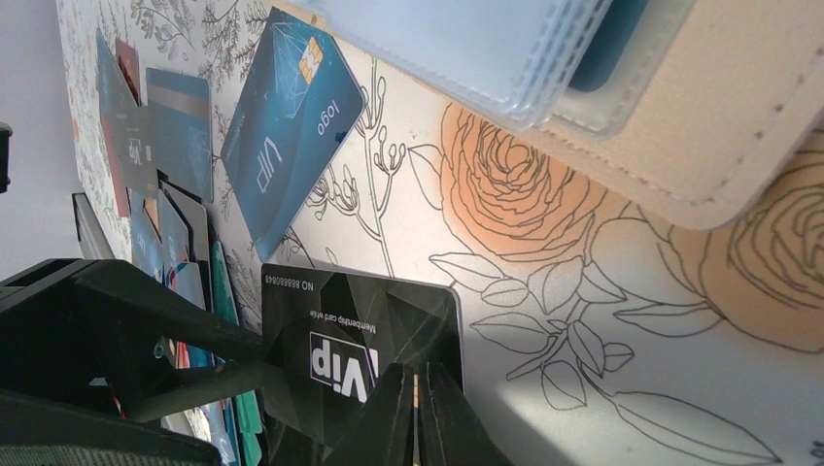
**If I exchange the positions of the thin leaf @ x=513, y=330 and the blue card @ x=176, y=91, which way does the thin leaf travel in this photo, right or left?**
left

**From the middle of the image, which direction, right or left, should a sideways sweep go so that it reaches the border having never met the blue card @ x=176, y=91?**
right

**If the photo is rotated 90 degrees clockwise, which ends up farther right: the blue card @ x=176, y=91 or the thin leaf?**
the blue card

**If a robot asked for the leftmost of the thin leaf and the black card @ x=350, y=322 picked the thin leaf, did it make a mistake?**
yes

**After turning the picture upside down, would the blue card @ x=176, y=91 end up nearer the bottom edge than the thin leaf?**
yes

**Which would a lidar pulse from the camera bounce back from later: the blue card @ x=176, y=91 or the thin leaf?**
the blue card

